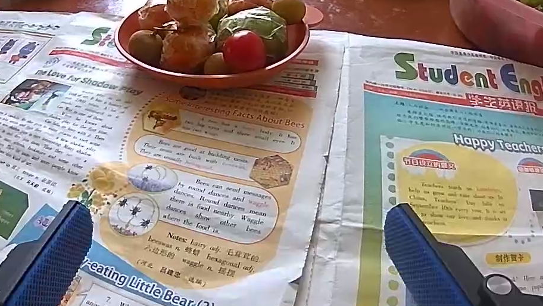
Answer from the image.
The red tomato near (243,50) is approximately 2.7 centimetres in width.
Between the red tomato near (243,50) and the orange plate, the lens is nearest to the red tomato.
